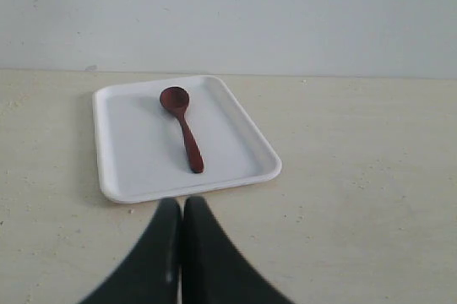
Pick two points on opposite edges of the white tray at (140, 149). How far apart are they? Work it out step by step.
Real size ~ 19.6 cm
Edge pixels: (97, 147), (256, 127)
Size in the image = sqrt((256 - 97)**2 + (147 - 127)**2) = 160 px
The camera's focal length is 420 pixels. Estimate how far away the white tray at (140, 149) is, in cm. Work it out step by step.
Depth = focal length * real size / size in the image = 420 * 19.6 / 160 = 51.5 cm
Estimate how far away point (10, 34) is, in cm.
66.6
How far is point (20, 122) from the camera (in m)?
0.555
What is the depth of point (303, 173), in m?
0.455
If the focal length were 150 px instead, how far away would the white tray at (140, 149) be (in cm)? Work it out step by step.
Depth = focal length * real size / size in the image = 150 * 19.6 / 160 = 18.4 cm
